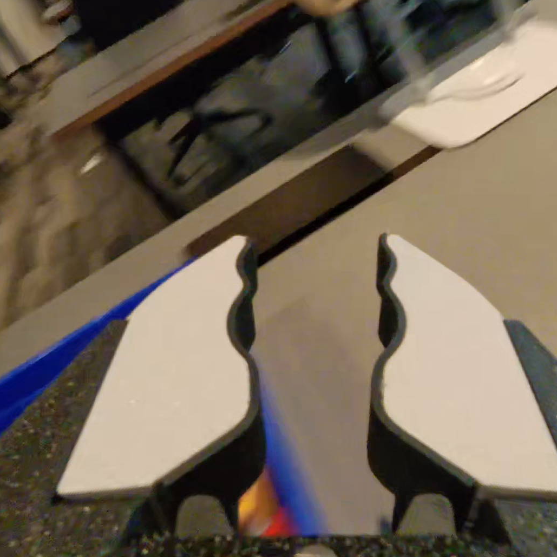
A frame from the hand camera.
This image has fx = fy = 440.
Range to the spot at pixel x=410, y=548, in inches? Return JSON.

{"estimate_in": 2.0}

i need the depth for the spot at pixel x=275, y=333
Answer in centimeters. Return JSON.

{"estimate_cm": 39.1}

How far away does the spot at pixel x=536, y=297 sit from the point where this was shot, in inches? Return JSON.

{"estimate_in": 11.9}

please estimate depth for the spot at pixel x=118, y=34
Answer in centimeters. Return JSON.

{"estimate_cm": 283.7}

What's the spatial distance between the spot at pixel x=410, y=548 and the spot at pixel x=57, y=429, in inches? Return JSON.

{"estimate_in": 2.2}

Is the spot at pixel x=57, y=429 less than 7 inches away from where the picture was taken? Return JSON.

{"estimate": true}

